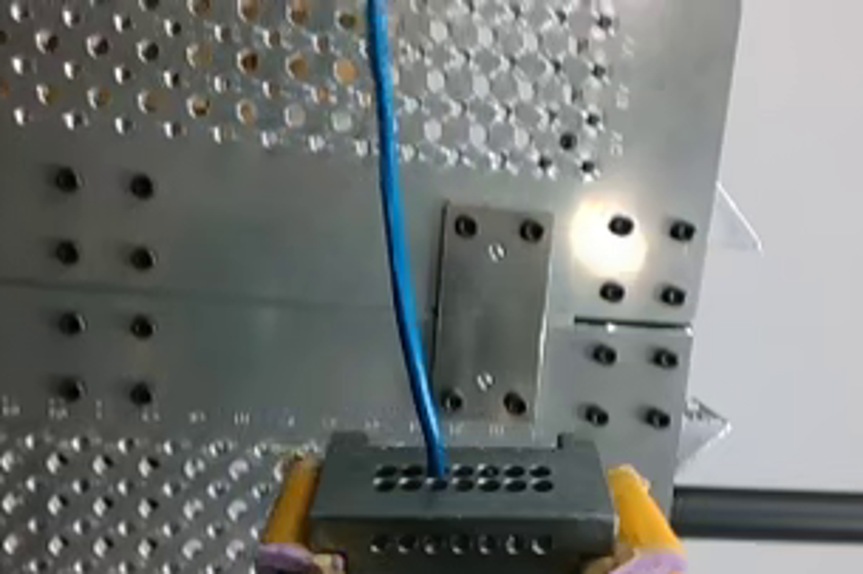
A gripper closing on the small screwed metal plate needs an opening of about 50 mm.
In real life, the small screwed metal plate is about 98 mm long.
